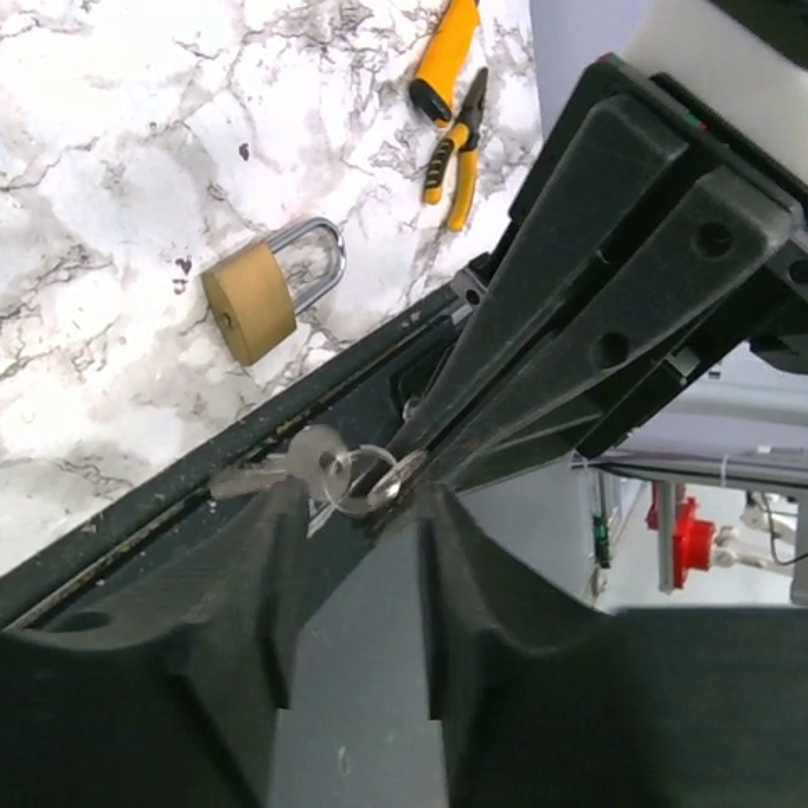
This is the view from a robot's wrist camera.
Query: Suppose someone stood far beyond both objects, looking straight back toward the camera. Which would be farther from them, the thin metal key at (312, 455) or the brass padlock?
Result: the thin metal key
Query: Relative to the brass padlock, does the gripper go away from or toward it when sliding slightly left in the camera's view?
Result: toward
